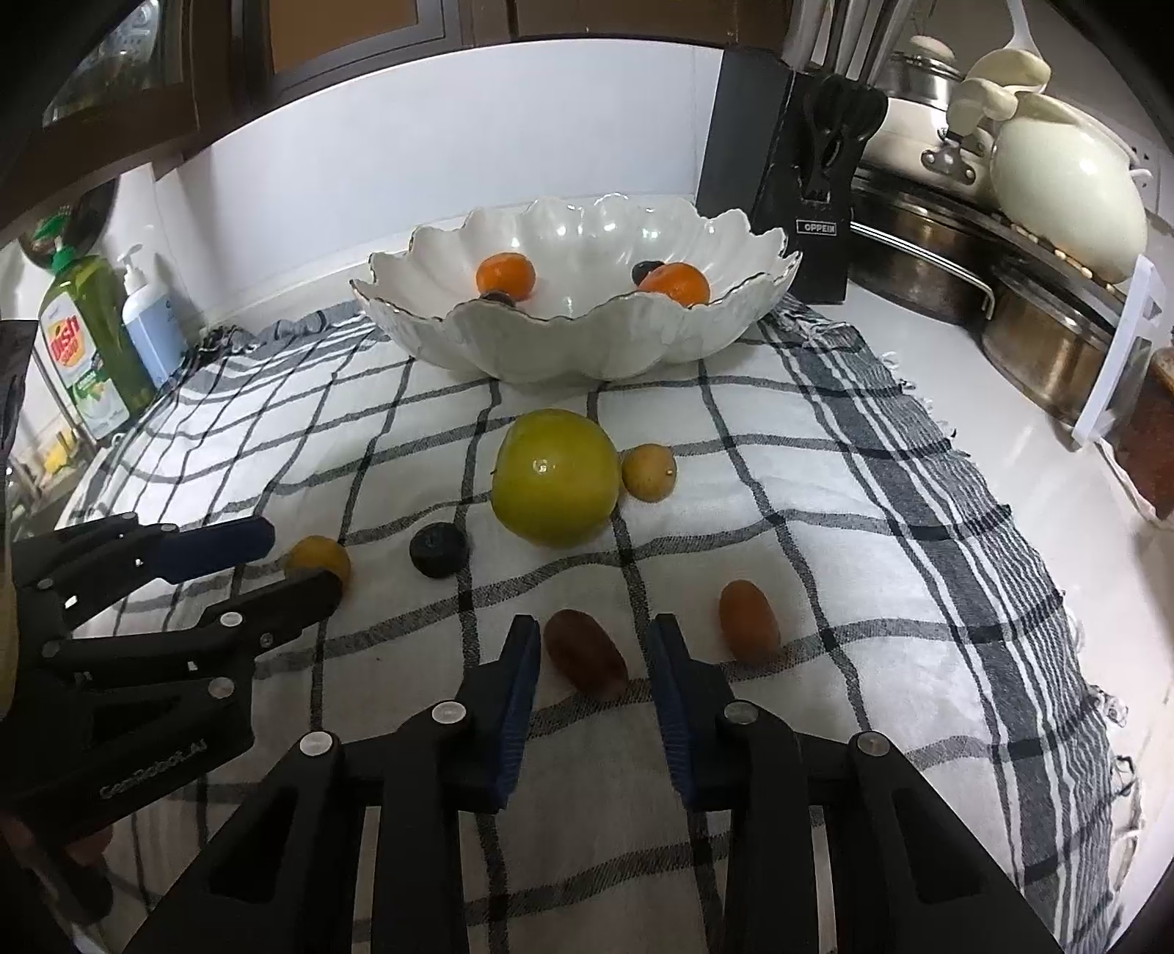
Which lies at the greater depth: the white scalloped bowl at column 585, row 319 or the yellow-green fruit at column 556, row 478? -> white scalloped bowl
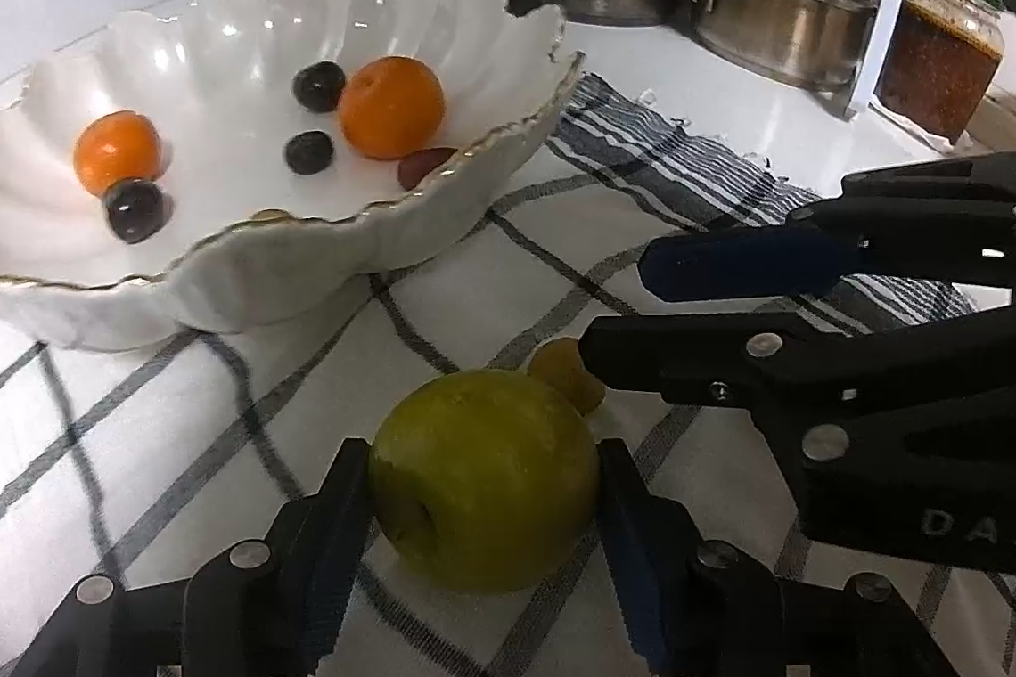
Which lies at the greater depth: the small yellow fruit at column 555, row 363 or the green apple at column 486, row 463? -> small yellow fruit
